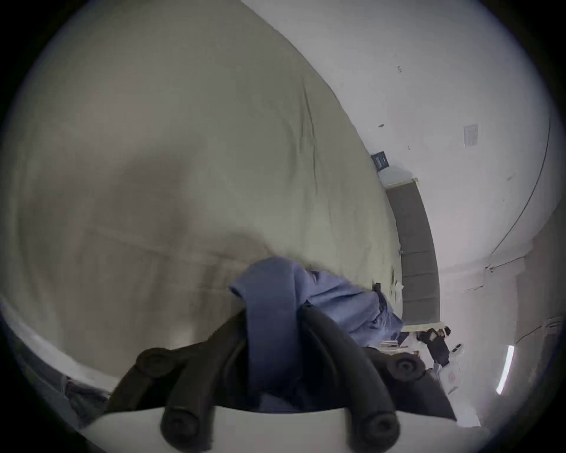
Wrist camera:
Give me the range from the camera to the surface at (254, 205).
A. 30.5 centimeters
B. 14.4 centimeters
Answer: B.
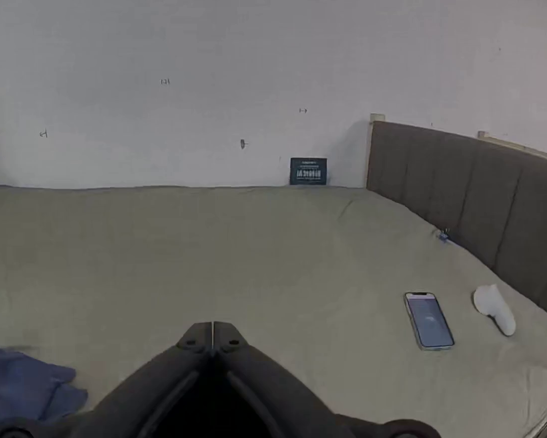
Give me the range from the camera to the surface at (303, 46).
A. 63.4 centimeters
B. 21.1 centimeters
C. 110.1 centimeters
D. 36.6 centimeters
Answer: C.
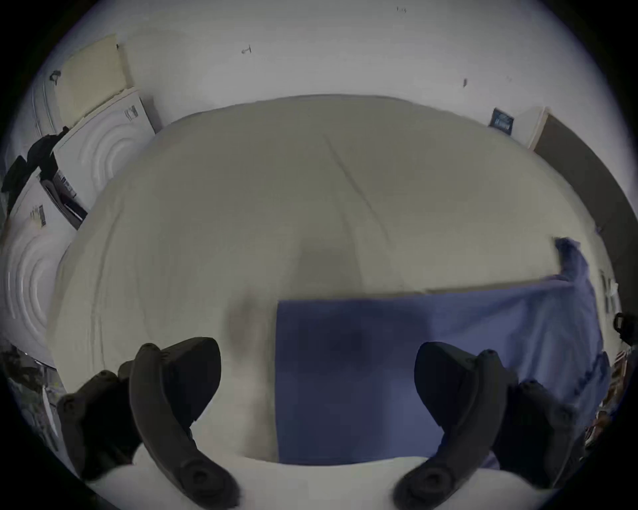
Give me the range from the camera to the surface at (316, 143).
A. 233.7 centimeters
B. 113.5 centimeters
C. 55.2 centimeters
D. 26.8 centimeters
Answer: D.
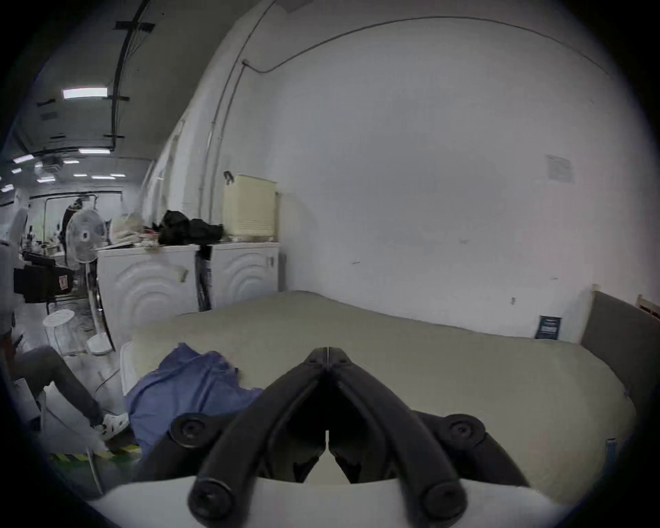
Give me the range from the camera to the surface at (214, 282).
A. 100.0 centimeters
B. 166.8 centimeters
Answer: A.
